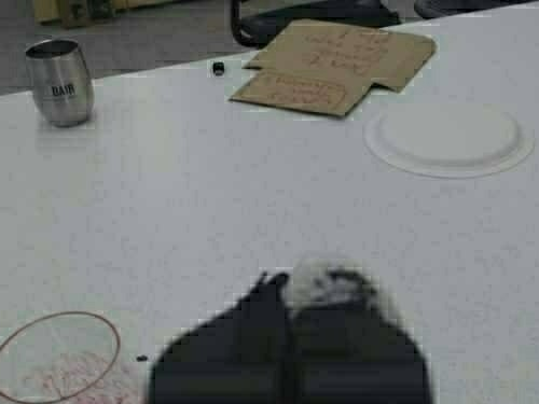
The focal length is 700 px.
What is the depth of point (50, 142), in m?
0.934
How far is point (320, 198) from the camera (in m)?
0.794
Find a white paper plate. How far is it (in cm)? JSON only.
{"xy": [428, 139], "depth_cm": 88.1}
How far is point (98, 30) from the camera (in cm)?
363.1
